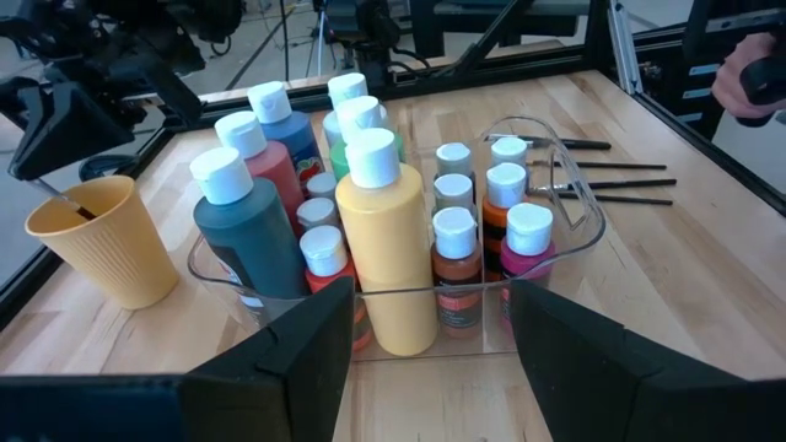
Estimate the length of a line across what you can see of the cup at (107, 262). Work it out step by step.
Actual size ≈ 11.8 cm
Endpoints: (71, 186), (129, 308)
Apparent size = sqrt((129 - 71)^2 + (308 - 186)^2) = 135 px
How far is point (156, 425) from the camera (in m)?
0.04
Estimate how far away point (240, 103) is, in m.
0.71
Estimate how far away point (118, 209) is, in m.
0.31
